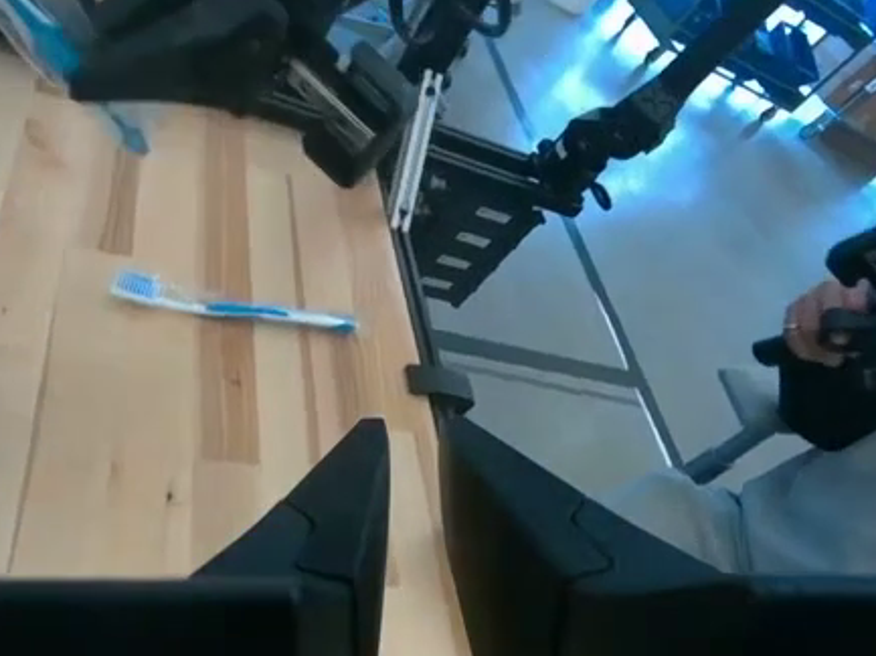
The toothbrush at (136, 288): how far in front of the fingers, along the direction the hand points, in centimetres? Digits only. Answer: 33.2
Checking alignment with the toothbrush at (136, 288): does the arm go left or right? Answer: left
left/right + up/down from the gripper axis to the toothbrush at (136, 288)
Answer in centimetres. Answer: 16.3 left and 7.2 down
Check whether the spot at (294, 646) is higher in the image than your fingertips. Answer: no
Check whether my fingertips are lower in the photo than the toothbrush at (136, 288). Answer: yes
